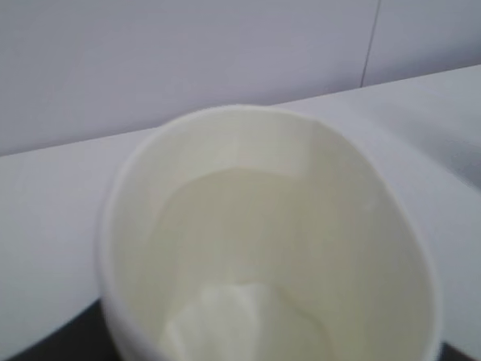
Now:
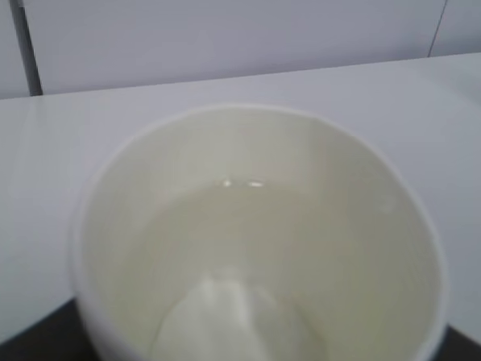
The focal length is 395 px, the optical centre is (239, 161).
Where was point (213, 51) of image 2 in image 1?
[156, 101]
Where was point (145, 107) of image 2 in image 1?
[90, 165]
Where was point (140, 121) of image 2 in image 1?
[85, 182]
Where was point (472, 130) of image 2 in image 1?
[396, 166]
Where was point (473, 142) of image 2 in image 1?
[396, 179]
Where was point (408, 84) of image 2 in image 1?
[342, 120]
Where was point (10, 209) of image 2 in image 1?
out of view
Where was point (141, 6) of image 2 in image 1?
[80, 67]
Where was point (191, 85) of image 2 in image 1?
[136, 136]
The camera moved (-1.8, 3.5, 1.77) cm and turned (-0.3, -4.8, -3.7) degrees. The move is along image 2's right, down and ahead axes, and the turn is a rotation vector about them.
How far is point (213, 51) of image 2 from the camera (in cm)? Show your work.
In image 1: (156, 101)
Lens distortion: small
Corrected for the turn = (156, 101) rotated by (0.3, 4.8, 3.7) degrees = (194, 96)
Parallax in y = 96 - 51 = 45 px
Pixels from centre = 96 - 161 = -65 px
Depth = (focal length · move down - pixels from centre · move ahead) / parallax = (395 · 3.5 - (-65) · 1.77) / 45 = (1382.5 - (-115.05)) / 45 = 1497.55 / 45 = 33.3 cm
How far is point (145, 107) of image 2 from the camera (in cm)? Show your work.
In image 1: (90, 165)
Lens distortion: small
Corrected for the turn = (90, 165) rotated by (0.3, 4.8, 3.7) degrees = (127, 155)
Parallax in y = 155 - 107 = 48 px
Pixels from centre = 155 - 161 = -6 px
Depth = (focal length · move down - pixels from centre · move ahead) / parallax = (395 · 3.5 - (-6) · 1.77) / 48 = (1382.5 - (-10.62)) / 48 = 1393.12 / 48 = 29.0 cm
